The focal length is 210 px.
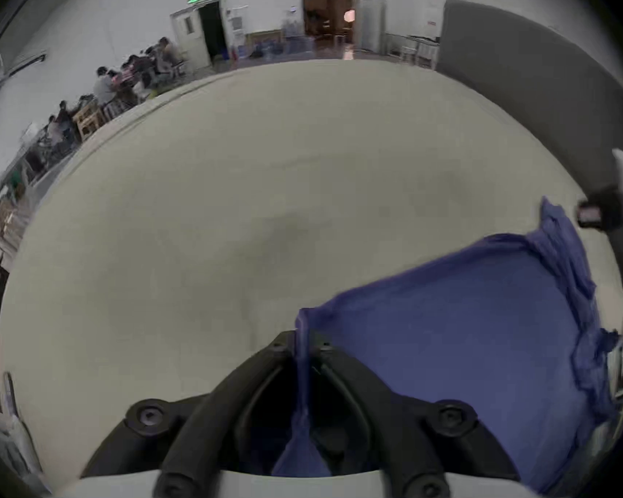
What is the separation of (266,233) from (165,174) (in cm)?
21.7

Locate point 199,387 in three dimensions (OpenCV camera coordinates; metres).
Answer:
(-0.085, 0.110, 0.123)

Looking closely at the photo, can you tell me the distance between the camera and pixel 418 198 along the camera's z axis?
211 mm

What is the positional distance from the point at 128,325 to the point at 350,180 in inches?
11.29

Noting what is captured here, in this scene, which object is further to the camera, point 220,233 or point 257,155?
point 257,155

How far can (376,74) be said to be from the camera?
0.513 metres

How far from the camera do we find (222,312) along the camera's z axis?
0.155 metres

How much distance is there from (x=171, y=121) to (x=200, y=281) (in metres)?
0.487

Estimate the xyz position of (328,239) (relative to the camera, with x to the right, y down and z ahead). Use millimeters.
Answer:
(15, -8, 187)

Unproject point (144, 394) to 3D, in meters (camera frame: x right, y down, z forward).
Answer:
(-0.145, 0.133, 0.113)

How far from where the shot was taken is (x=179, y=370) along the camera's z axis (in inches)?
5.05

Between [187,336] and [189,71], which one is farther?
[189,71]

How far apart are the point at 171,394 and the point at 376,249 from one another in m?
0.218

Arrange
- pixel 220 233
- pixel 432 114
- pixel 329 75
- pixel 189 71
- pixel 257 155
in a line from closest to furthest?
pixel 220 233, pixel 257 155, pixel 432 114, pixel 329 75, pixel 189 71

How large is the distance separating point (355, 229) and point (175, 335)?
7.45 inches

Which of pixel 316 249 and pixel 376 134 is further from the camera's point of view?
pixel 376 134

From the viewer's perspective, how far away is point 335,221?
198 mm

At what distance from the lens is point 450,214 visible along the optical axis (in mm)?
200

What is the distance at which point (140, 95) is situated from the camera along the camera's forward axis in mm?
2263

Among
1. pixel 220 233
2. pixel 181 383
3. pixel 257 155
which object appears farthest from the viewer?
pixel 257 155

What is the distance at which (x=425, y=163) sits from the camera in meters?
0.244

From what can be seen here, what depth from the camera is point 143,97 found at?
232.5cm

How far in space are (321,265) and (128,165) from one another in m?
0.443
